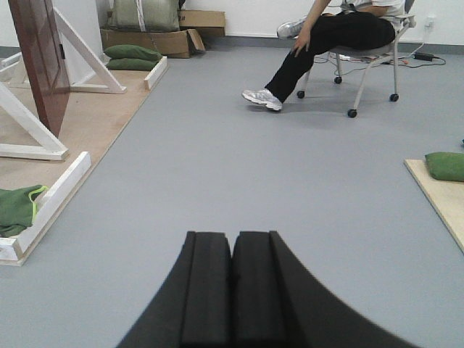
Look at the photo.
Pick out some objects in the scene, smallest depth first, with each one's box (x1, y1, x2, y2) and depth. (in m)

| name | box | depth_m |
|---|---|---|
| white wooden frame | [0, 152, 91, 265] | 1.252 |
| green sandbag | [0, 185, 47, 238] | 1.297 |
| light wooden board | [405, 160, 464, 252] | 1.666 |
| green sandbag | [425, 152, 464, 182] | 1.795 |
| brown wooden door | [9, 0, 70, 136] | 1.833 |
| white wooden frame | [0, 83, 68, 160] | 1.863 |
| light wooden board | [0, 70, 149, 265] | 2.272 |
| white sneaker | [242, 88, 282, 111] | 2.492 |
| white wooden frame | [9, 7, 127, 94] | 2.732 |
| green sandbag | [104, 44, 162, 62] | 3.123 |
| green sandbag | [107, 58, 157, 71] | 3.147 |
| green sandbag | [108, 0, 179, 32] | 3.392 |
| cardboard box | [100, 28, 205, 58] | 3.530 |
| cardboard box | [178, 10, 225, 36] | 3.673 |
| white wall outlet | [424, 15, 436, 29] | 3.815 |
| black power adapter | [414, 52, 435, 62] | 3.824 |

